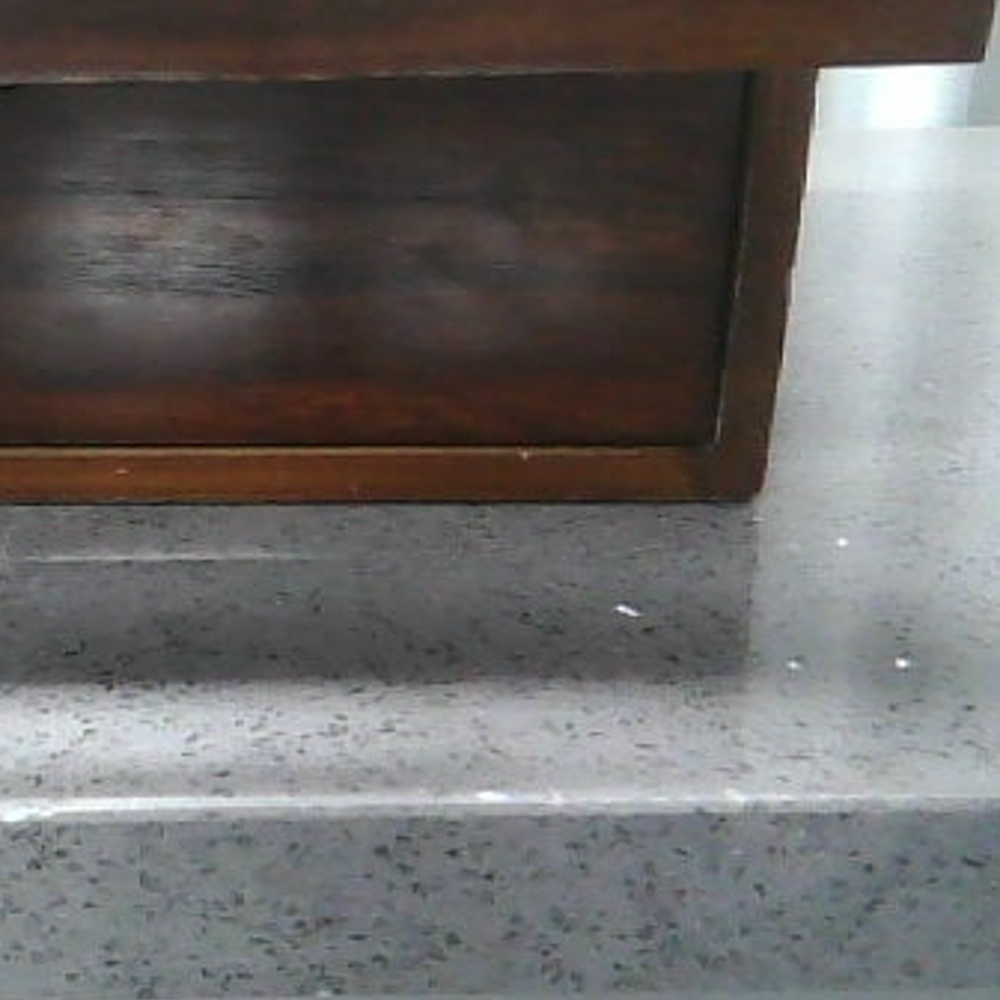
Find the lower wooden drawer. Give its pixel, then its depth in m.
(322, 260), 0.327 m
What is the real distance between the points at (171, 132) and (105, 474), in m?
0.08
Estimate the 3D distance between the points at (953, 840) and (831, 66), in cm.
12.4
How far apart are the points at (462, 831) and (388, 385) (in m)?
0.13
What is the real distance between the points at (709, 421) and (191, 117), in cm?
13.6
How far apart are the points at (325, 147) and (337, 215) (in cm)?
1.5
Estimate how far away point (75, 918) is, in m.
0.24
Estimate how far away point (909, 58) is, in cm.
20.8
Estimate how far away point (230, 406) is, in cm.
34.0
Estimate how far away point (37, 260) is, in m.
0.33
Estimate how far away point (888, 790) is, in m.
0.24
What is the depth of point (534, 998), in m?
0.28
